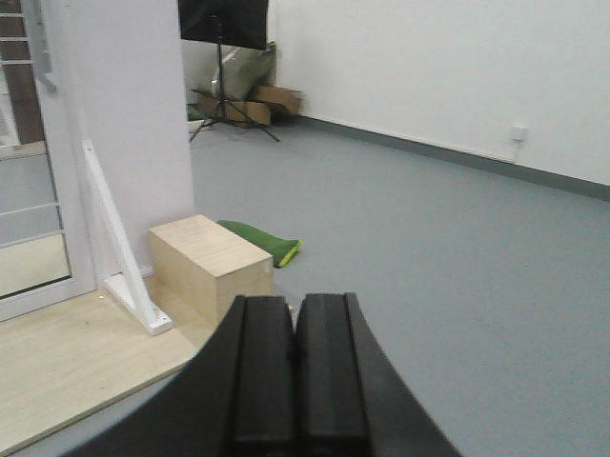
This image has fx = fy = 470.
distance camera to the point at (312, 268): 202 cm
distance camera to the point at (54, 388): 131 cm
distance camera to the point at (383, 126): 399 cm
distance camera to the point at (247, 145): 398 cm
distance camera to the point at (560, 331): 165 cm
